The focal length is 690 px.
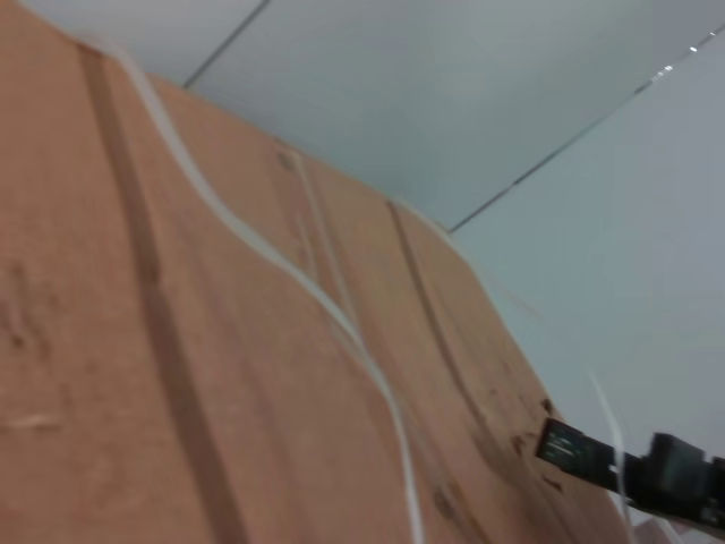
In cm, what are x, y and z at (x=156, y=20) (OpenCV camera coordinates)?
(-15.9, -20.4, 55.8)

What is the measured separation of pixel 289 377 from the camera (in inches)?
9.10

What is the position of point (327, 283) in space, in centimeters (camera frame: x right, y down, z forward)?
(-1.2, 0.4, 30.0)

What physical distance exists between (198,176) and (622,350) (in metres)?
0.571

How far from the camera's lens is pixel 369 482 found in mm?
229

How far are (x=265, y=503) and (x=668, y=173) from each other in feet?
2.100

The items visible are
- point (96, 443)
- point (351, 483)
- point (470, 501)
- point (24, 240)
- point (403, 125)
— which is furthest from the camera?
point (403, 125)

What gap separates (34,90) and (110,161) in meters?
0.030

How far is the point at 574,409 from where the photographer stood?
2.408 ft

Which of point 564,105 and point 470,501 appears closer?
point 470,501

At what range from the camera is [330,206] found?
0.361 metres

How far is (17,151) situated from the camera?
0.194 meters

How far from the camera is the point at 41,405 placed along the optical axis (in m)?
0.151

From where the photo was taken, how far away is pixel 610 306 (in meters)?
0.724

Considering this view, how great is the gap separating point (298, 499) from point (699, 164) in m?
0.632

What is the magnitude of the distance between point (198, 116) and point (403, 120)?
1.390ft

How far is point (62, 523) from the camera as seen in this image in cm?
13.8

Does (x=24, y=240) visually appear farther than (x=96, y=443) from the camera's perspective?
Yes

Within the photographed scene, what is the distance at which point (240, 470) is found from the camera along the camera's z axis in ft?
0.607

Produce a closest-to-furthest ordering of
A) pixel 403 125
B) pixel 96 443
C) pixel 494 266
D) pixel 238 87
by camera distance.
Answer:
pixel 96 443 → pixel 238 87 → pixel 403 125 → pixel 494 266

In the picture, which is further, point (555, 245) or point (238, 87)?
point (555, 245)

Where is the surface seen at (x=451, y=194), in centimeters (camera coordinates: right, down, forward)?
(11.0, -9.2, 78.8)

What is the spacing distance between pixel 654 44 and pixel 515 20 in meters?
0.156
